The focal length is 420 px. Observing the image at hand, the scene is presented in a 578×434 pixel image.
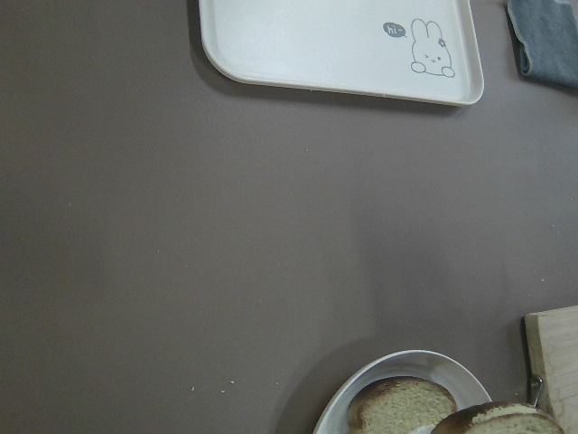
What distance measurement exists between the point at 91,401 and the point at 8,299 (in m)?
0.08

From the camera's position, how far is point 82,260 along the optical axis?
0.28 m

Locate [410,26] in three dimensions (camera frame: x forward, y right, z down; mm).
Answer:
(437, 126, -201)

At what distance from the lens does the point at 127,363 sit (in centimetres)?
27.6

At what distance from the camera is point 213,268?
311mm

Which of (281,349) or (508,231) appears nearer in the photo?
(281,349)

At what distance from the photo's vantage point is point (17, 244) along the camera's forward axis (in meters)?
0.26

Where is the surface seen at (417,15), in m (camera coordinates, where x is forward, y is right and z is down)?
(0.445, 0.136, -0.216)

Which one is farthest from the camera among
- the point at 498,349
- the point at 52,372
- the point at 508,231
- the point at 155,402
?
the point at 508,231

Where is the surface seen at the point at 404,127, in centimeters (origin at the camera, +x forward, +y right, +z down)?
(41.2, 11.2, -9.1)

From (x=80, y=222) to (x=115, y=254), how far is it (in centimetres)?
3.0

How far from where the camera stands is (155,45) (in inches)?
12.63

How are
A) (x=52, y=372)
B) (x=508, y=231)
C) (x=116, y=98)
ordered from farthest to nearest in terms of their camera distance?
(x=508, y=231)
(x=116, y=98)
(x=52, y=372)

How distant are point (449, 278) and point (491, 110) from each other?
0.20 m

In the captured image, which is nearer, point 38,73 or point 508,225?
point 38,73

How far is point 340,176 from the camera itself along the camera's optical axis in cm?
37.1

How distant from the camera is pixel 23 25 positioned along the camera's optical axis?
0.934 feet

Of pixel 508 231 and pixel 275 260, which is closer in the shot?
pixel 275 260

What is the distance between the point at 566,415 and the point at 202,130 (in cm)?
43.8

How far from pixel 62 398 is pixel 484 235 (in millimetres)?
394

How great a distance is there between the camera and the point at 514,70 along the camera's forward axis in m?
0.50

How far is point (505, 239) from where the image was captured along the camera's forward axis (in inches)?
17.50

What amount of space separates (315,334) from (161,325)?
0.394 ft
